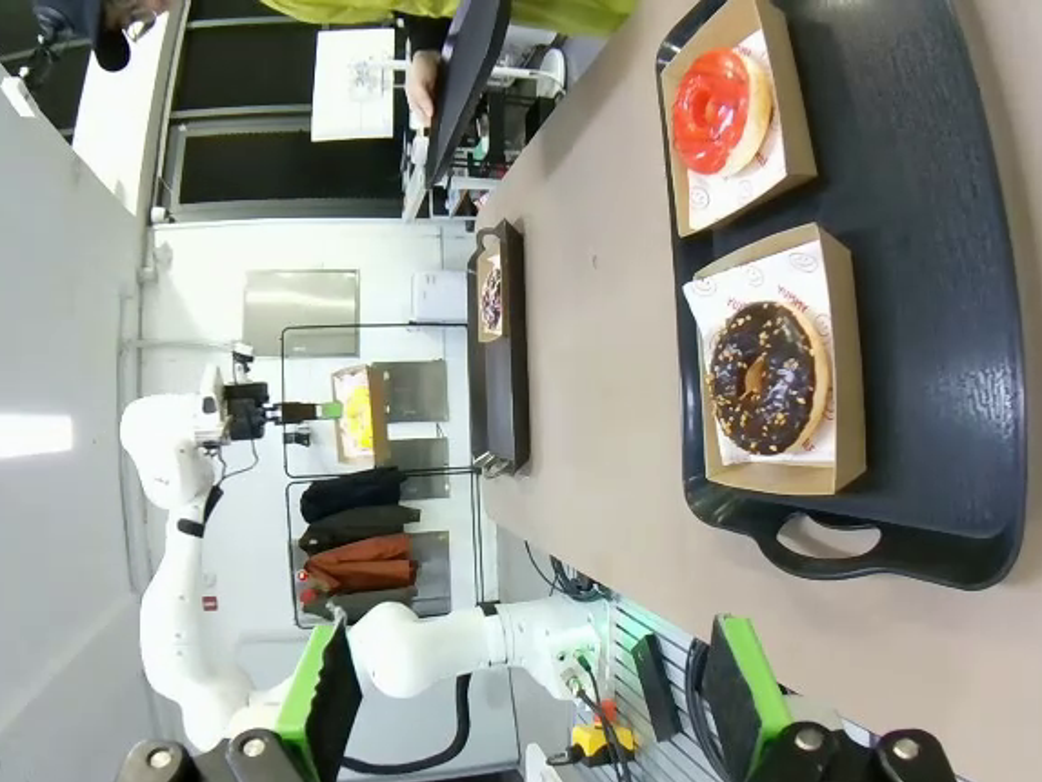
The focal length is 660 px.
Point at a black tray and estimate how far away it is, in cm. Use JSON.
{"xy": [908, 195], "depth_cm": 28.5}
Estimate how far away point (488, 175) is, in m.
3.07
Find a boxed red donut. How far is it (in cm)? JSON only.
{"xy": [735, 110], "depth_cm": 36.6}
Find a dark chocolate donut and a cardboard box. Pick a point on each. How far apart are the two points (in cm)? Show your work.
Dark chocolate donut: pixel (762, 368), depth ≈ 37.4 cm
Cardboard box: pixel (735, 26), depth ≈ 36.3 cm
Difference in the image plane ≈ 23.6 cm
Depth difference = 37.4 - 36.3 = 1.1 cm
Straight-line distance = √(difference in the image plane² + depth difference²) = √(23.6² + 1.1²) = 23.6 cm
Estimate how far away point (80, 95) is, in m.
3.17
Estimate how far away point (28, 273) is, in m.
2.23
